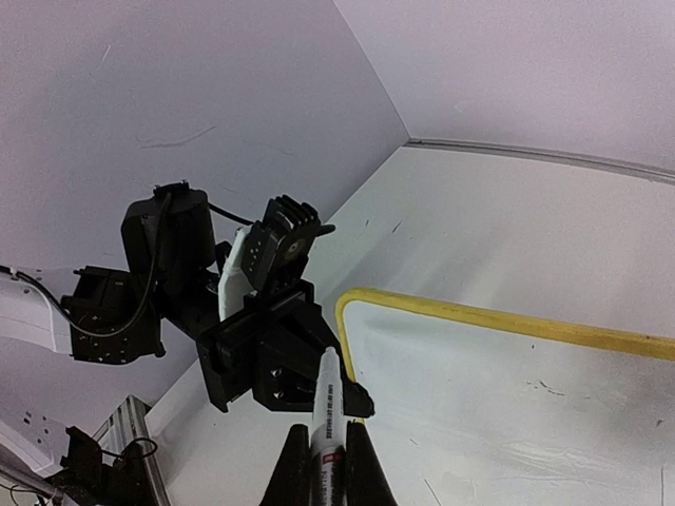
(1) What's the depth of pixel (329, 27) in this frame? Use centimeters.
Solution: 57.7 cm
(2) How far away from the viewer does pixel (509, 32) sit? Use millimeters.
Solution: 384 mm
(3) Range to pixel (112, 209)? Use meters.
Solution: 0.470 m
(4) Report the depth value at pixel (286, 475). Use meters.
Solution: 0.068 m
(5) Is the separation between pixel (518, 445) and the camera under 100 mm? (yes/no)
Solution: No
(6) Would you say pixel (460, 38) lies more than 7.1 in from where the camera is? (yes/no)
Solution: Yes
